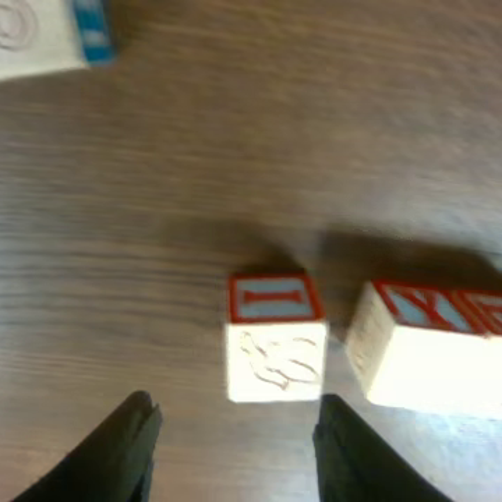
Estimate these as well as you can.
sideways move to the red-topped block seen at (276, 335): Right 1.3 cm
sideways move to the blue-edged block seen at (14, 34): Left 4.7 cm
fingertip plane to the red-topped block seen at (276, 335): 3.9 cm
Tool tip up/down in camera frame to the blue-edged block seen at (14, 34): Up
